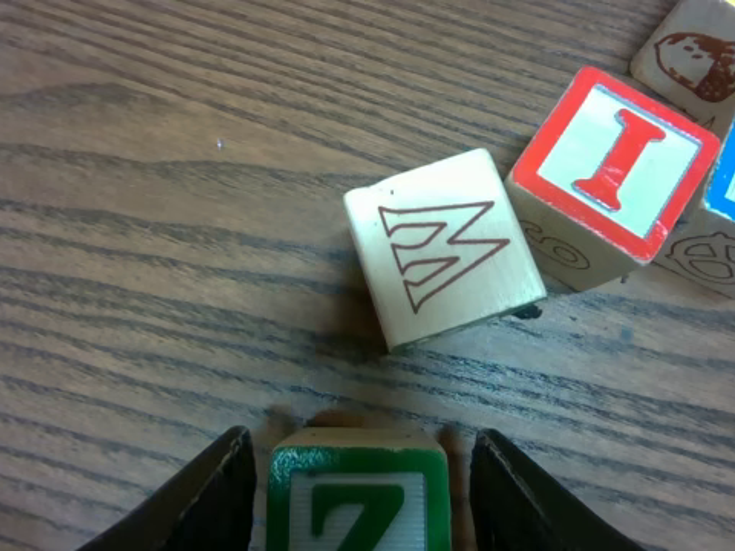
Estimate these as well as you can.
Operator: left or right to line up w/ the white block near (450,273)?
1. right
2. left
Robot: 1.
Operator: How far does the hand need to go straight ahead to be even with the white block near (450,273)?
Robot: 9 millimeters.
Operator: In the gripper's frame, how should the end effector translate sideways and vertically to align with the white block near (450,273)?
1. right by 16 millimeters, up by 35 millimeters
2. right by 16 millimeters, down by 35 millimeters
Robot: 1.
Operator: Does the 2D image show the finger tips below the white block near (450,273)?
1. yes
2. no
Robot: 1.
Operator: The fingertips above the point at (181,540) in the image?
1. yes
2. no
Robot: 1.
